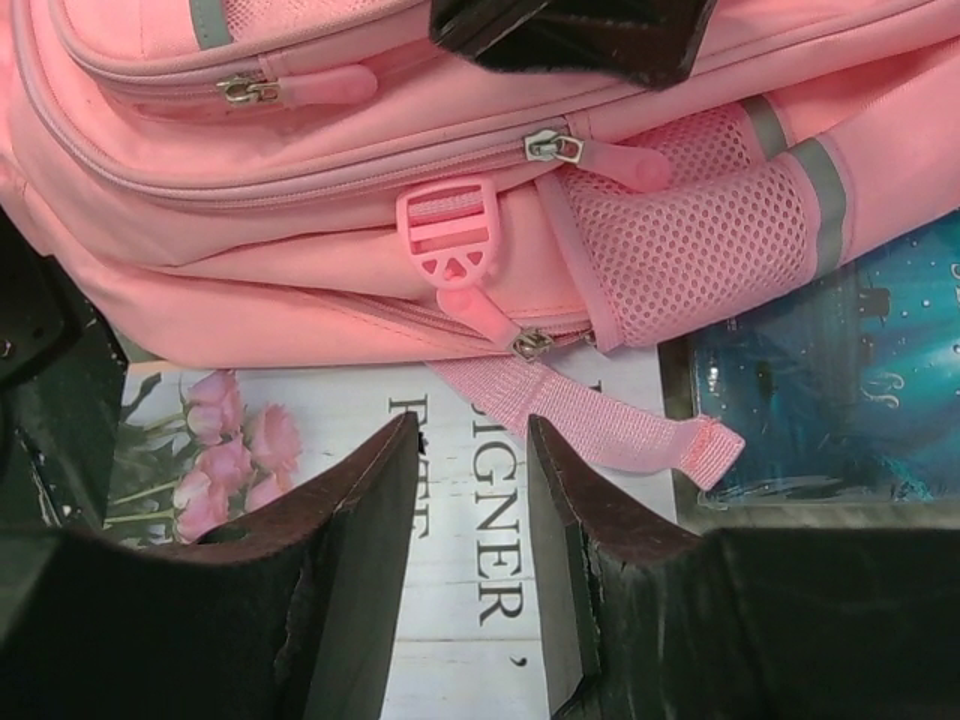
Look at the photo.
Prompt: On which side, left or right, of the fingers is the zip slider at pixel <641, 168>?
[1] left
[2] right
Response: 2

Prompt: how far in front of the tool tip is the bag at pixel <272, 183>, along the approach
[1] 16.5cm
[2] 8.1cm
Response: 2

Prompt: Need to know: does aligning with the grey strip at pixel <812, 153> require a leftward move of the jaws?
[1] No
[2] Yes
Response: 1

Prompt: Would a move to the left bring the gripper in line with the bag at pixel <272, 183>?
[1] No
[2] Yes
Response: 2

